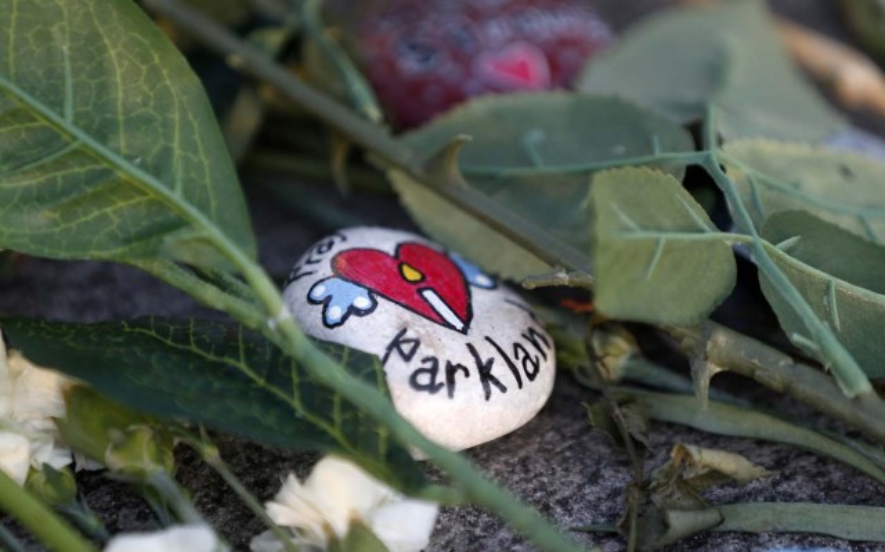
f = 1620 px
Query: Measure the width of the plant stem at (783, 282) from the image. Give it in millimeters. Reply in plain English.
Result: Something like 3mm.
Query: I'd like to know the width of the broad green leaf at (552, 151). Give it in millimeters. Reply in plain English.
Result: Approximately 36mm.
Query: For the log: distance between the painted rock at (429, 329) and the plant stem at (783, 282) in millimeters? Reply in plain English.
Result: About 75mm, straight-line.
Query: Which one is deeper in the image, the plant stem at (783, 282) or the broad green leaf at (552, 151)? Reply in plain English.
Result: My answer is the broad green leaf.
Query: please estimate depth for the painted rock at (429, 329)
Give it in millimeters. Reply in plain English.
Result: Around 349mm.
